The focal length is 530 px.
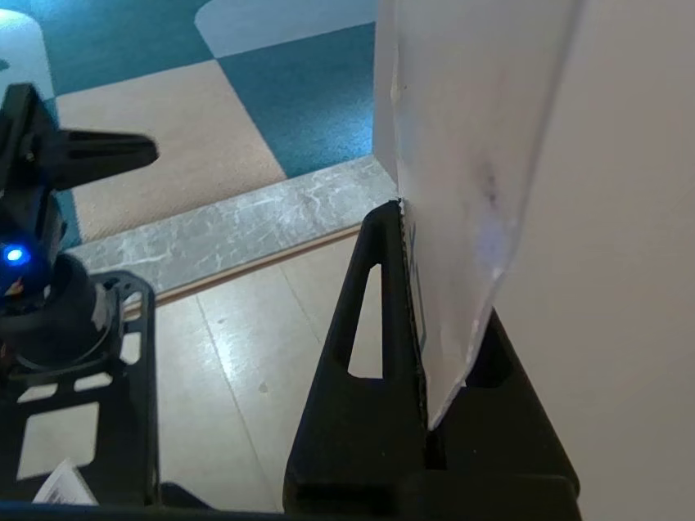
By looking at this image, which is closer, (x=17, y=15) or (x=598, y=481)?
(x=598, y=481)

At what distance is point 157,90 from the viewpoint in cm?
169.0

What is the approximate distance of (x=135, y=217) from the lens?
52.36 inches

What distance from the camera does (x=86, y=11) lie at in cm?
205.0

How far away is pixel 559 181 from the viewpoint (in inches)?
20.52

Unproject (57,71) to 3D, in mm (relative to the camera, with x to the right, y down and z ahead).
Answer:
(-983, -642, 1778)

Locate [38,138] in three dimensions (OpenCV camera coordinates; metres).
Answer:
(-0.202, -0.080, 0.344)

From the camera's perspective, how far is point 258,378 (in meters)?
1.060

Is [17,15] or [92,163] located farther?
[17,15]

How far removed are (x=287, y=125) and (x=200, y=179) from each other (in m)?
0.322

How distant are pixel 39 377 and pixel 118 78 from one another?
1.541 meters

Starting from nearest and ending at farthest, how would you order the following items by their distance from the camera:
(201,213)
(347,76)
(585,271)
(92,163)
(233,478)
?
(92,163), (585,271), (233,478), (201,213), (347,76)

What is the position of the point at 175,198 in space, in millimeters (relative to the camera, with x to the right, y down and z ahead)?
(-446, -161, 1371)

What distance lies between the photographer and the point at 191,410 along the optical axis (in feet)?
3.346

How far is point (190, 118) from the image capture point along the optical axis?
1.597 meters

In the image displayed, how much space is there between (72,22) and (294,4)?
2.786 ft

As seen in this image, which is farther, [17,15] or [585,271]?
[17,15]

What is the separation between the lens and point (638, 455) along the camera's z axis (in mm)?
459

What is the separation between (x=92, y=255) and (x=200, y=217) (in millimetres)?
262

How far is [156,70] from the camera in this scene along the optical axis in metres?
1.769

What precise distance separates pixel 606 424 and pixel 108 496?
44.5 cm

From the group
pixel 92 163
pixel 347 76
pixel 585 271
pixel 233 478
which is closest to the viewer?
pixel 92 163

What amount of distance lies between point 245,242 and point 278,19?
3.714ft
